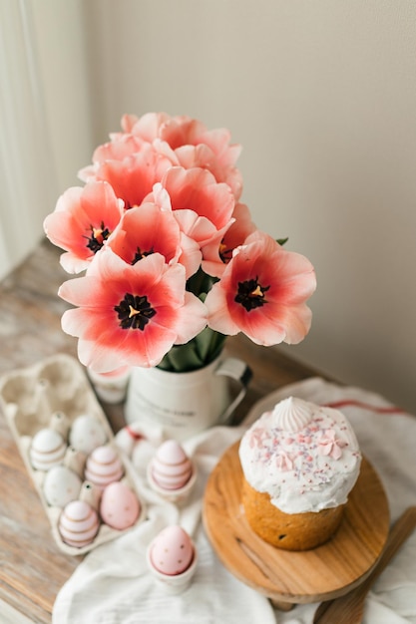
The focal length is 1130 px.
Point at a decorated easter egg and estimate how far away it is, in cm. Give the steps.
Position in the image: (119, 506)
Edges: (115, 481), (123, 528)
Size in the image = √((123 − 115)² + (528 − 481)²) = 48 px
Actual size ≈ 5.0 cm
Distance from the camera = focal length × actual size ÷ size in the image = 1130 × 5.0 ÷ 48 = 117.7 cm
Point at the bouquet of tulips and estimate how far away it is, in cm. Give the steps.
Position in the image: (172, 252)
Edges: (96, 149), (259, 344)
Size in the image = √((259 − 96)² + (344 − 149)²) = 254 px
Actual size ≈ 24.2 cm
Distance from the camera = focal length × actual size ÷ size in the image = 1130 × 24.2 ÷ 254 = 107.7 cm
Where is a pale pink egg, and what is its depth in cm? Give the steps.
Position in the image: (171, 466)
Edges: (169, 440), (173, 488)
Size in the image = √((173 − 169)² + (488 − 440)²) = 48 px
Actual size ≈ 5.2 cm
Distance from the camera = focal length × actual size ÷ size in the image = 1130 × 5.2 ÷ 48 = 122.4 cm
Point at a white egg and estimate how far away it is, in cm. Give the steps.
Position in the image: (79, 523)
Edges: (77, 547), (80, 500)
Size in the image = √((80 − 77)² + (547 − 500)²) = 47 px
Actual size ≈ 4.9 cm
Distance from the camera = focal length × actual size ÷ size in the image = 1130 × 4.9 ÷ 47 = 117.8 cm
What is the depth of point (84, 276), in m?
1.049
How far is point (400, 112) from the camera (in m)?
1.185
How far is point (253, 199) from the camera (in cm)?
138.7
